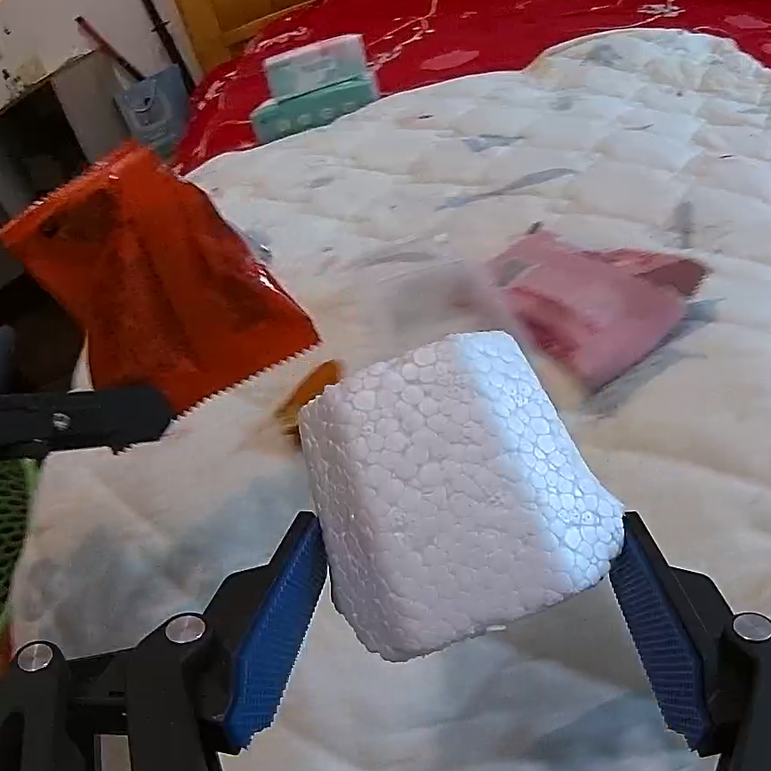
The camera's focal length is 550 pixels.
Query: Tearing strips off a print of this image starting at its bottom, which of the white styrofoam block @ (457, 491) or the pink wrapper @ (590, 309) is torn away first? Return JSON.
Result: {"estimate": "the white styrofoam block"}
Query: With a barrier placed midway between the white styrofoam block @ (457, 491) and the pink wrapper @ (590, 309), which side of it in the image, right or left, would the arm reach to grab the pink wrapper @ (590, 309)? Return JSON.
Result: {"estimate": "right"}
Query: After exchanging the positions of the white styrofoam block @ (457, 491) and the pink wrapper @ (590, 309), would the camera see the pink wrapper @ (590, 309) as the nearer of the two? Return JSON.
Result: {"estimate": "yes"}
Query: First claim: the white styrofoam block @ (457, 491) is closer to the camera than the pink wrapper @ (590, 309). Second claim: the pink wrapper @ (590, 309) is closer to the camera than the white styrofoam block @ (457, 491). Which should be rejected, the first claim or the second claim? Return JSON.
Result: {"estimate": "the second claim"}
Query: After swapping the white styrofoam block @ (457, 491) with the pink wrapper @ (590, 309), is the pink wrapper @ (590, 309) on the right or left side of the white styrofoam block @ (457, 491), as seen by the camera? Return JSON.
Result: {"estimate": "left"}
